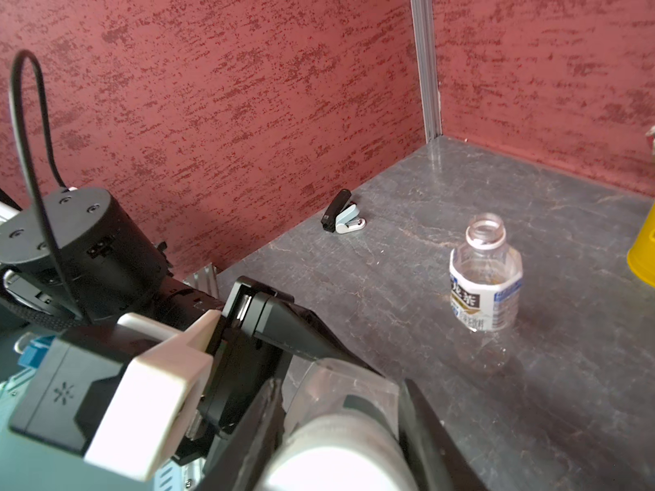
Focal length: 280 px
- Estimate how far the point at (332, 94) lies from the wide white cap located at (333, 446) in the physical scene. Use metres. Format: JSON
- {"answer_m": 0.703}
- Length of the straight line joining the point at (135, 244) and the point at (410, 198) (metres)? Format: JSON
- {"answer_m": 0.556}
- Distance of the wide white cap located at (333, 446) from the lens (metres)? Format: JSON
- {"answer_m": 0.062}
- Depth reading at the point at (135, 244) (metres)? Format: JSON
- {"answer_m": 0.182}
